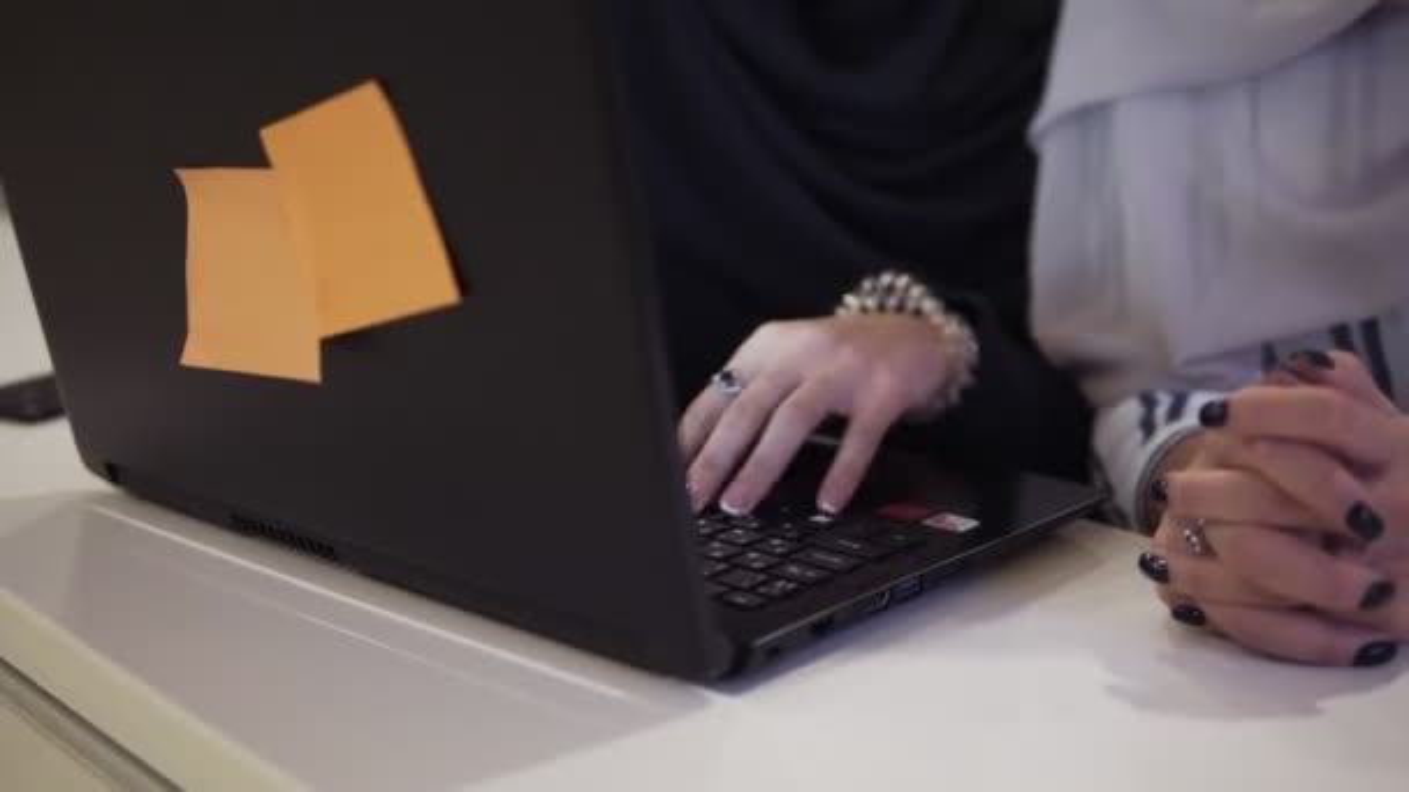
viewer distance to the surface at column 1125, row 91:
97.6 centimeters.
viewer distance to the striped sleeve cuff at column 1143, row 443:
94.0 centimeters.
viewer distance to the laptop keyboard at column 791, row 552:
81.6 centimeters.
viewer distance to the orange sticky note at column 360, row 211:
75.6 centimeters.
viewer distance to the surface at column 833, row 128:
119.8 centimeters.
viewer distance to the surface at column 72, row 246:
94.6 centimeters.
